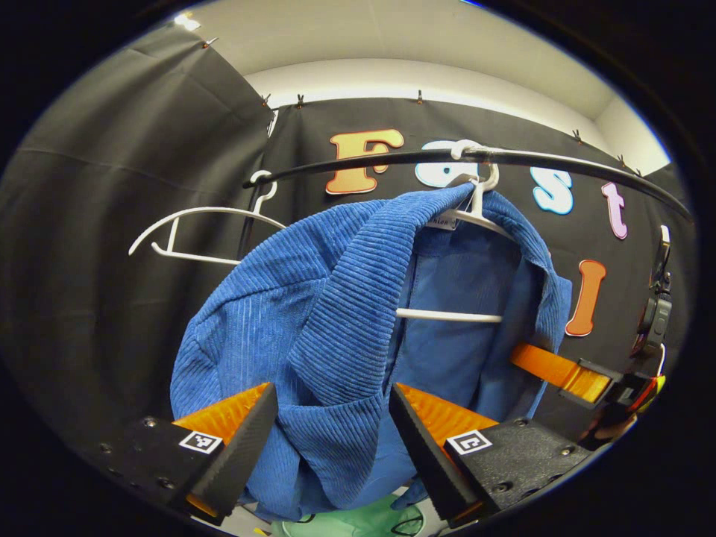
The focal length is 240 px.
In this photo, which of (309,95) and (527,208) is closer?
(527,208)

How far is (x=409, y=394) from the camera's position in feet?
0.403

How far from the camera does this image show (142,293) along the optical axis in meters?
0.439

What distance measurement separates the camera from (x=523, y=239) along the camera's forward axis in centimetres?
18.0

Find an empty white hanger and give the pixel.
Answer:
(198, 231)

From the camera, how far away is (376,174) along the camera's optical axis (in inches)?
29.60

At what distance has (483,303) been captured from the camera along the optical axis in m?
0.206

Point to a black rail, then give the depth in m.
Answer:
(384, 159), 0.247 m

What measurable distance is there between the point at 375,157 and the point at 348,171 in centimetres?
57.8

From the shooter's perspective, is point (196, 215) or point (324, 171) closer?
point (324, 171)

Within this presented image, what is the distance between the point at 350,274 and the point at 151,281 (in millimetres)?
655

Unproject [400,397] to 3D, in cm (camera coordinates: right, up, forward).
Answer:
(2.7, -8.5, 12.0)

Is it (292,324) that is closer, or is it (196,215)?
(292,324)

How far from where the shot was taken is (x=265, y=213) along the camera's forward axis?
0.842 meters

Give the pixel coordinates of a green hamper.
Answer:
(347, 523)

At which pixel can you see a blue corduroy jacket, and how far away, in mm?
[339,312], 130 mm

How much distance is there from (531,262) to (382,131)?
831 mm

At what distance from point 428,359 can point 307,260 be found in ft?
0.499

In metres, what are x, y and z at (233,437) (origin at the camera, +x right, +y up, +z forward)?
(-0.049, -0.080, 0.064)

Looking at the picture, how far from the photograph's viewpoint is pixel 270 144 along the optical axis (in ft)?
2.900

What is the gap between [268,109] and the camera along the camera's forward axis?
840mm
